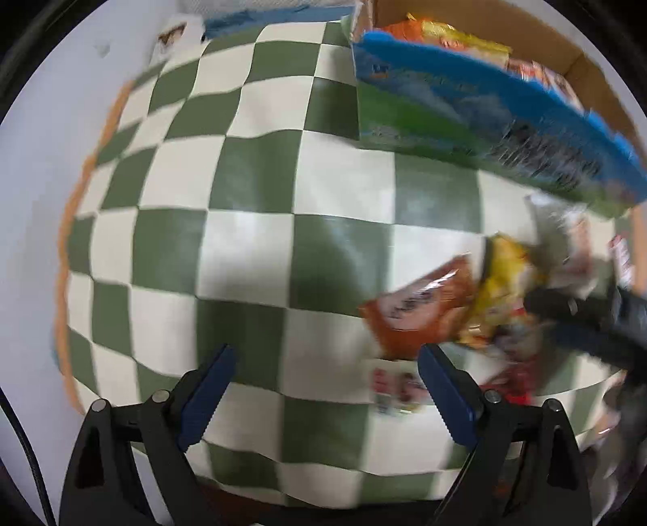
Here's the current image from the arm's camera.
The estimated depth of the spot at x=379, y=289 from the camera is 0.18 m.
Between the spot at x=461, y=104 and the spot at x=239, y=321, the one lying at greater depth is the spot at x=239, y=321.
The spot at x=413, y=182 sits 0.18 m from the camera.
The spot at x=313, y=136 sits 0.19 m from the camera.
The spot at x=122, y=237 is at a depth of 0.18 m.
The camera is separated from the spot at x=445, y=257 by 0.18 m.
